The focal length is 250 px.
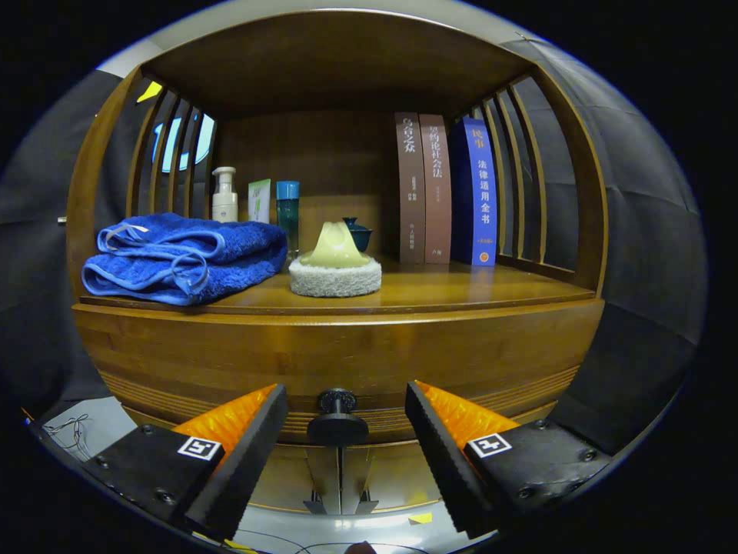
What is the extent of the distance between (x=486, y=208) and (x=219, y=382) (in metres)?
0.385

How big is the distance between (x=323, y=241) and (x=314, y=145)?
1.259ft

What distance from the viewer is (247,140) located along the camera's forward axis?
413 millimetres

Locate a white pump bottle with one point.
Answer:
(224,196)

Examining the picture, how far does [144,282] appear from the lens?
12.9cm

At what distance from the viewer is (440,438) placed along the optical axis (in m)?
0.078

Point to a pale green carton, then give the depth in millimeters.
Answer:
(259,201), 364 millimeters

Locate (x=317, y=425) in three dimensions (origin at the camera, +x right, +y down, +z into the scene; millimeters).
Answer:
(-26, 93, 112)

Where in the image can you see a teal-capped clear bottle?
(287, 210)

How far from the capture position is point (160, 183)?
0.247 meters

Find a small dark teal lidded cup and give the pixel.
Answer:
(357, 233)

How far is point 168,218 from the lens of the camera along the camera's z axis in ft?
0.732

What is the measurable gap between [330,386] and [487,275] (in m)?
0.220

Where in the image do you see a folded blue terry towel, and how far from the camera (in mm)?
[183, 258], 137 mm

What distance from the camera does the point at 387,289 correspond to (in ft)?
0.660

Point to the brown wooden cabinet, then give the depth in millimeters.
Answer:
(340, 354), 146 millimeters

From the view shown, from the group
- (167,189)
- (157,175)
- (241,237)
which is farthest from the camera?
(167,189)

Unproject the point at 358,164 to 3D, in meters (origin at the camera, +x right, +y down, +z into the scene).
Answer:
(-0.016, -0.260, 0.460)

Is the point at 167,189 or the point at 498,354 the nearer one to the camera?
the point at 498,354

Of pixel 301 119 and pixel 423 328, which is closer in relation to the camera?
pixel 423 328

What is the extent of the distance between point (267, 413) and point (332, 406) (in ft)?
0.162

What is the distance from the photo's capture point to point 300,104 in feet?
1.270

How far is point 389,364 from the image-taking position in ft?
0.498
